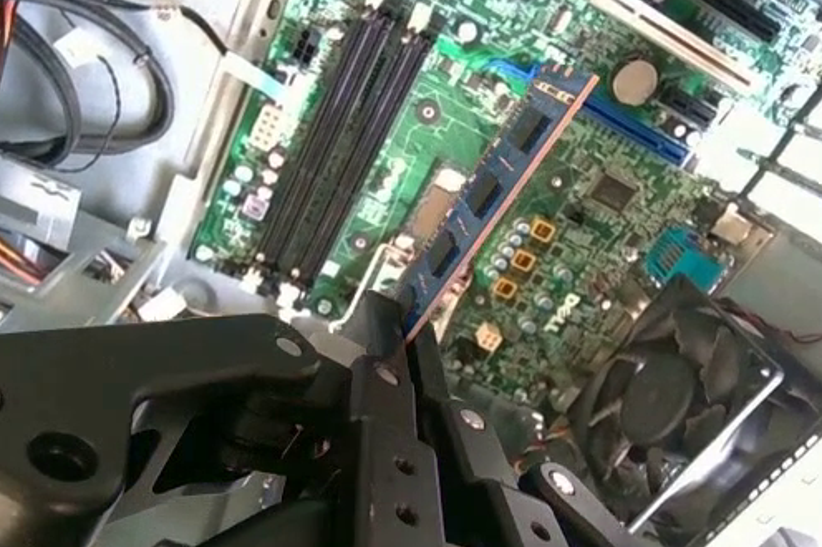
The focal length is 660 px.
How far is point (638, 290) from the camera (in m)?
0.36
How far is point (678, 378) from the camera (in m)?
0.28
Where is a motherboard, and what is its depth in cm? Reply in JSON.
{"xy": [406, 65], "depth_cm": 30.4}
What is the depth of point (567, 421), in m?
0.37
